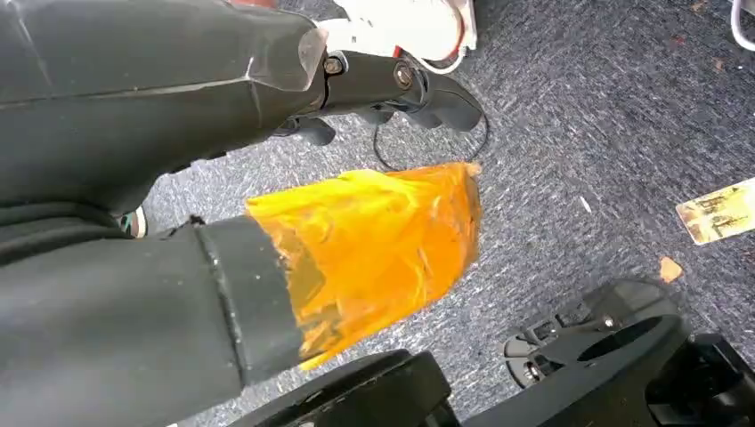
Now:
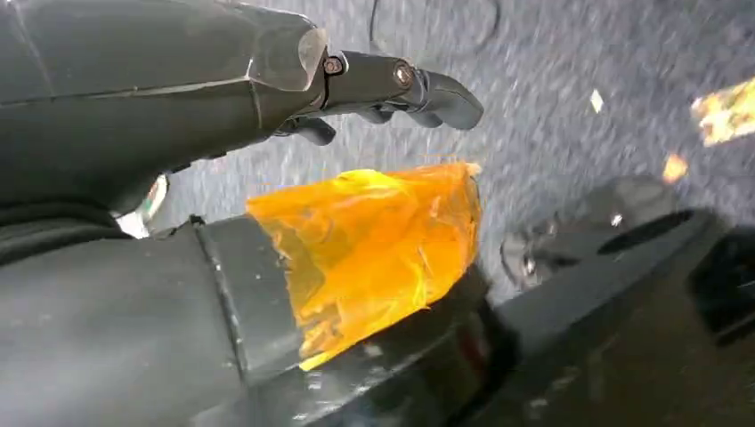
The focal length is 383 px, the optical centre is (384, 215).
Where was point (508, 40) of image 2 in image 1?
[499, 151]
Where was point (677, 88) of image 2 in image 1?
[659, 194]
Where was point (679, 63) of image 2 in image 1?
[657, 172]
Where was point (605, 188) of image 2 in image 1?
[604, 288]
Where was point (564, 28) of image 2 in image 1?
[548, 141]
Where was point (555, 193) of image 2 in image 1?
[554, 295]
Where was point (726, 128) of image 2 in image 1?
[712, 232]
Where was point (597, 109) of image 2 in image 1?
[588, 211]
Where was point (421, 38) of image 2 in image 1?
[420, 149]
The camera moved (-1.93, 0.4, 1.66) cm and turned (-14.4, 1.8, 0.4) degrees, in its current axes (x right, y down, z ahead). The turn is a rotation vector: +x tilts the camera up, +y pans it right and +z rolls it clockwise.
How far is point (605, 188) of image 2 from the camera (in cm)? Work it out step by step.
Same point in image 1: (604, 288)
Lens distortion: small
Without the rotation = (604, 288) rotated by (14.4, -1.8, -0.4) degrees = (585, 189)
Disparity in x = 585 − 605 = -20 px
Pixels from centre = 585 − 384 = 201 px
Depth = (focal length × move right − pixels from centre × move ahead) ÷ disparity = (383 × (-1.93) − 201 × 1.66) ÷ (-20) = (-739.19 − 333.66) ÷ (-20) = -1072.85 ÷ (-20) = 53.6 cm
